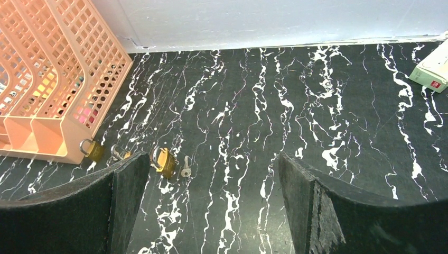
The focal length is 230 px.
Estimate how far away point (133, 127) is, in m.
0.53
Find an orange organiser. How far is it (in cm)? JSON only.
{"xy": [66, 63], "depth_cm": 54.6}
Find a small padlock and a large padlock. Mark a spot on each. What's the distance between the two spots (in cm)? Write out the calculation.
Small padlock: at (94, 153), depth ≈ 48.6 cm
Large padlock: at (162, 158), depth ≈ 42.2 cm
Offset across the image ≈ 16.4 cm
Depth offset = 48.6 - 42.2 = 6.4 cm
Distance = sqrt(offset across the image^2 + depth offset^2) = sqrt(16.4^2 + 6.4^2) = 17.6 cm
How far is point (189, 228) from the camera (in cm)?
38.4
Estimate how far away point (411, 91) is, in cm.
42.9
